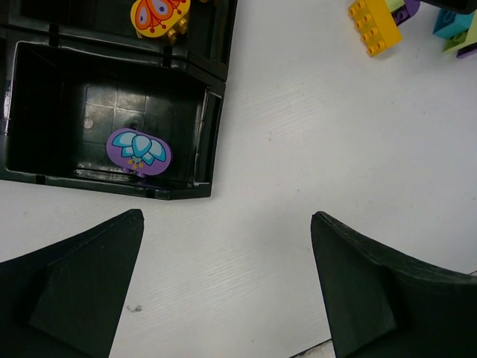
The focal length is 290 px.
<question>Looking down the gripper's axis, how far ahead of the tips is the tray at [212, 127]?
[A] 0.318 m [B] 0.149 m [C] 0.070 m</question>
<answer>[B] 0.149 m</answer>
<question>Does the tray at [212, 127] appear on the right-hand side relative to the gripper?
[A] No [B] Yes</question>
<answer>[A] No</answer>
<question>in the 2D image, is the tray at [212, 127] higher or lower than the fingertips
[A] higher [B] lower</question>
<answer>[A] higher</answer>
